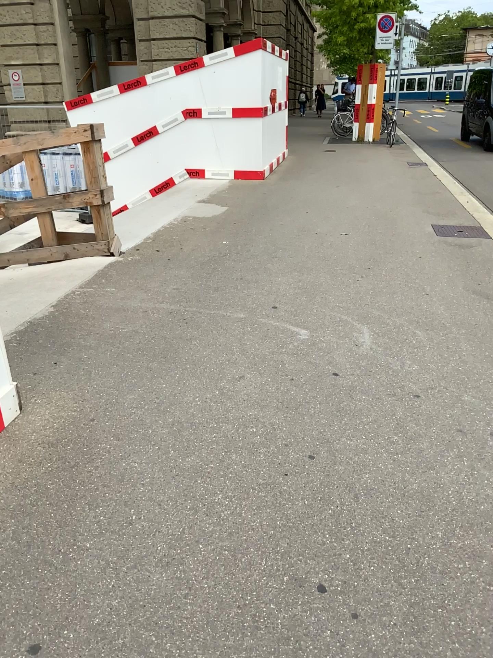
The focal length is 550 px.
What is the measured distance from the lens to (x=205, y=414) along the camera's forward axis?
2.54m

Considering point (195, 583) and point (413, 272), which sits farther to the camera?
point (413, 272)

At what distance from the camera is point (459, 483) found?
210cm

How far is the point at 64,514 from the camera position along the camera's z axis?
193cm

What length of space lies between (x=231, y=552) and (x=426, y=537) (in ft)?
2.17

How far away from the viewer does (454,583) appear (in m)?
1.67

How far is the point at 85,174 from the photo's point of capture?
466 cm

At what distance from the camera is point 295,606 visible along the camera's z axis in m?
1.59

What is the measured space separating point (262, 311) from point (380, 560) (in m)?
2.12

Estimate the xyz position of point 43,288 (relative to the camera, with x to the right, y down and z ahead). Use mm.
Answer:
(-1516, -291, 4055)

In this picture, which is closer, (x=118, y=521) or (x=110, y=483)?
(x=118, y=521)

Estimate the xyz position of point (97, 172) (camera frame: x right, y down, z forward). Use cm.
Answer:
(-129, -133, 471)

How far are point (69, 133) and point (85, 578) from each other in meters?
3.87

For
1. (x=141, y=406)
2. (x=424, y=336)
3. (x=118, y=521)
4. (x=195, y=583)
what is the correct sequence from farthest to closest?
1. (x=424, y=336)
2. (x=141, y=406)
3. (x=118, y=521)
4. (x=195, y=583)

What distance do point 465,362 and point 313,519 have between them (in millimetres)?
1547

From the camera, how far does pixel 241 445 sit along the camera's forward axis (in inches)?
91.2

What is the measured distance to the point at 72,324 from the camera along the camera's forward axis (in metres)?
3.45

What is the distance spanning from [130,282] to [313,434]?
7.53ft

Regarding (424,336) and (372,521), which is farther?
(424,336)

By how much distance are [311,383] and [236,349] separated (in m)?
0.54

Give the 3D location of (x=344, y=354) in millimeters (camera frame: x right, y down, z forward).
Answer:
(543, 155, 3070)

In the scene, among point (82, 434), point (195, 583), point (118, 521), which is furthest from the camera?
point (82, 434)

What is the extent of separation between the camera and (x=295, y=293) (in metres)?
3.98
